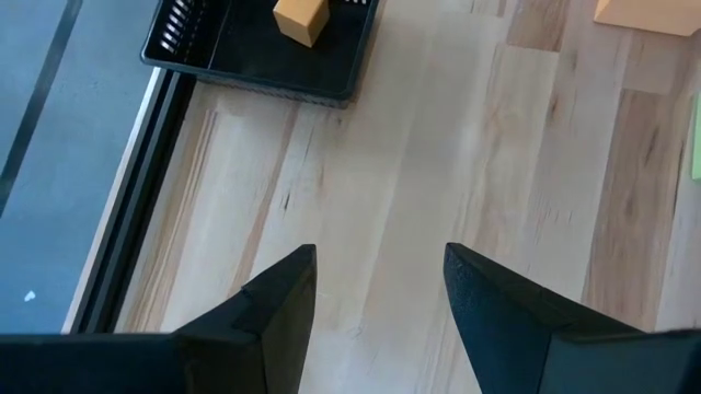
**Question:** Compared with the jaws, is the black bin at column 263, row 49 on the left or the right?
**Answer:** Left

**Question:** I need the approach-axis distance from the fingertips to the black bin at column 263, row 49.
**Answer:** About 0.218 metres

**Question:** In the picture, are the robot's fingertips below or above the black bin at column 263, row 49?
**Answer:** Below

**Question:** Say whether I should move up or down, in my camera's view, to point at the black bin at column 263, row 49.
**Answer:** Up

